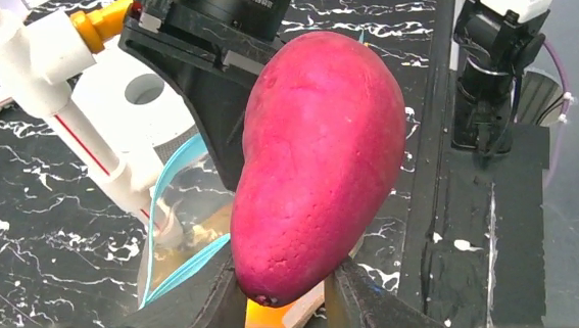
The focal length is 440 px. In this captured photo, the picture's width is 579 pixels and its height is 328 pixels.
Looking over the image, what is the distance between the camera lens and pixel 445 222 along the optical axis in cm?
50.8

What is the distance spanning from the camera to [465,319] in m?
0.446

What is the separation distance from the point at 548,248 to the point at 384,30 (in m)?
0.391

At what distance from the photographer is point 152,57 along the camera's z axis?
23.3cm

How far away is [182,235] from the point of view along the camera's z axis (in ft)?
1.706

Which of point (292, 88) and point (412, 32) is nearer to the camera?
point (292, 88)

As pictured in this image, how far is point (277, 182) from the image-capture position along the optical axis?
111 millimetres

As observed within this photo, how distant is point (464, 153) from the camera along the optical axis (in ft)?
1.810

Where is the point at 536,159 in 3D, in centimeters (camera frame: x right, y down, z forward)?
(30.0, -0.5, 53.2)

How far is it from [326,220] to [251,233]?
0.061 feet

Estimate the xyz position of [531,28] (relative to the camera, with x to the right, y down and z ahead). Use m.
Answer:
(0.254, -0.142, 0.470)

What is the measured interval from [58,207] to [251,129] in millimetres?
539

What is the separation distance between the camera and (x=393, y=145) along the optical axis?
123 millimetres

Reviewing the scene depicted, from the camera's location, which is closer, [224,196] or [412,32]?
[224,196]

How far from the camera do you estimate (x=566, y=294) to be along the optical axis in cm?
44.4

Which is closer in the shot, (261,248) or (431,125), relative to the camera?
(261,248)

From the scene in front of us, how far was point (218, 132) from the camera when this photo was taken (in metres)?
0.272

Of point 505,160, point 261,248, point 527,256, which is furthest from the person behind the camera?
point 505,160

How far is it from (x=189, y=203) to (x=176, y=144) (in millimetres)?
78

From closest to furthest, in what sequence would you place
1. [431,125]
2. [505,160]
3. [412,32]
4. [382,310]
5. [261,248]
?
[382,310]
[261,248]
[505,160]
[431,125]
[412,32]

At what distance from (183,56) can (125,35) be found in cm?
2.9

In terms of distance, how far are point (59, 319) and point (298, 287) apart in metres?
0.493

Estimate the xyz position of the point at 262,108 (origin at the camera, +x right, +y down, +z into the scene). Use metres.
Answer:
(-0.008, -0.016, 0.130)
